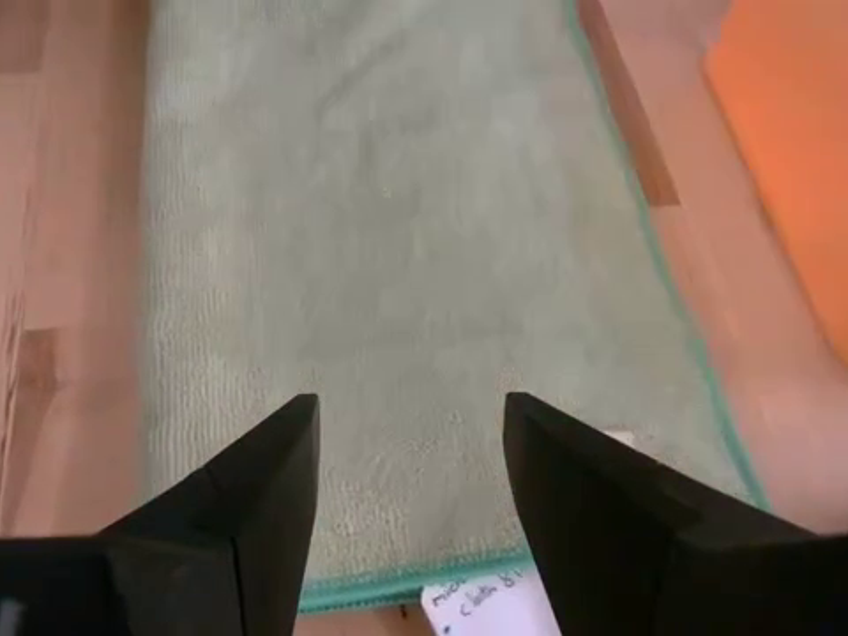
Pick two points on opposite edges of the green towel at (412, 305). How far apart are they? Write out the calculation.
True size ~ 20.0 cm
Edge pixels: (149, 305), (677, 305)
Size in pixels = 677 - 149 = 528 px
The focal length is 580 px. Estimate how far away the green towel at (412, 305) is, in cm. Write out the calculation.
Distance from the camera = focal length * true size / size in pixels = 580 * 20.0 / 528 = 22.0 cm
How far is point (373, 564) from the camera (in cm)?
18.0
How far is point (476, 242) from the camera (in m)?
0.227
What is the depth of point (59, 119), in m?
0.243
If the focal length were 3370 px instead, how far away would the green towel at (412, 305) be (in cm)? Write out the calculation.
Distance from the camera = focal length * true size / size in pixels = 3370 * 20.0 / 528 = 127.7 cm
